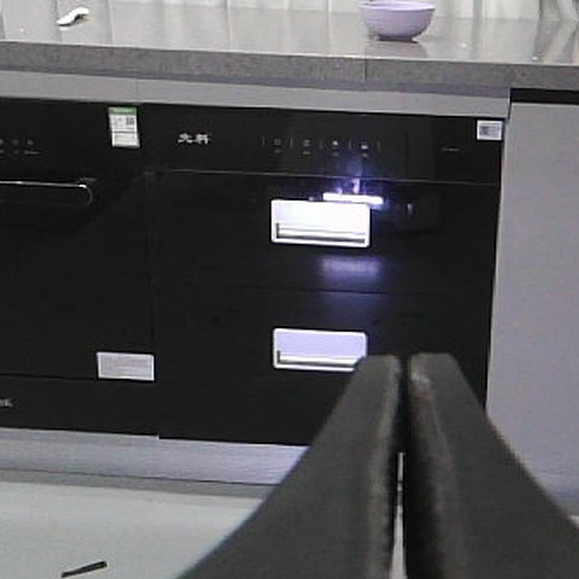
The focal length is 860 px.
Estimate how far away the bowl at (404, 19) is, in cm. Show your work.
True span ≈ 11.6 cm
Edges: (363, 19), (431, 19)
Span in pixels = 431 − 363 = 68 px
Distance = focal length × true span ÷ span in pixels = 860 × 11.6 ÷ 68 = 146.7 cm
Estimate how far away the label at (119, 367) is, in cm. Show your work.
True span ≈ 9.9 cm
Edges: (97, 367), (152, 367)
Span in pixels = 152 − 97 = 55 px
Distance = focal length × true span ÷ span in pixels = 860 × 9.9 ÷ 55 = 154.8 cm
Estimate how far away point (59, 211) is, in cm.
144.5
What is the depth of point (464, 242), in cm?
142.6
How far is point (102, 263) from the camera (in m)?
1.47
